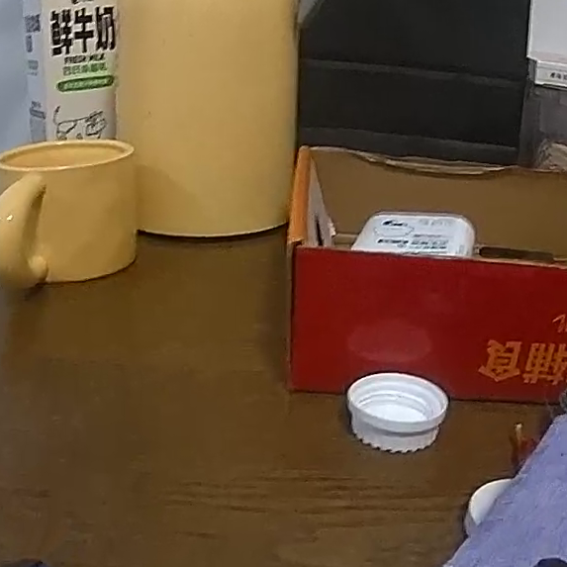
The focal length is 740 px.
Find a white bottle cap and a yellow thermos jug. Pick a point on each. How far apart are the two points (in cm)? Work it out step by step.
White bottle cap: at (397, 413), depth ≈ 29.2 cm
Yellow thermos jug: at (210, 6), depth ≈ 44.8 cm
Difference in the image plane ≈ 28.2 cm
Depth difference = 44.8 - 29.2 = 15.6 cm
Total distance = √(difference in the image plane² + depth difference²) = √(28.2² + 15.6²) = 32.2 cm
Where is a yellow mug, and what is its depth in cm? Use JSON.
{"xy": [61, 221], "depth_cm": 42.3}
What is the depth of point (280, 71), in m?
0.496
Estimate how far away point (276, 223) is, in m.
0.544
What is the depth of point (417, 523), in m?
0.256
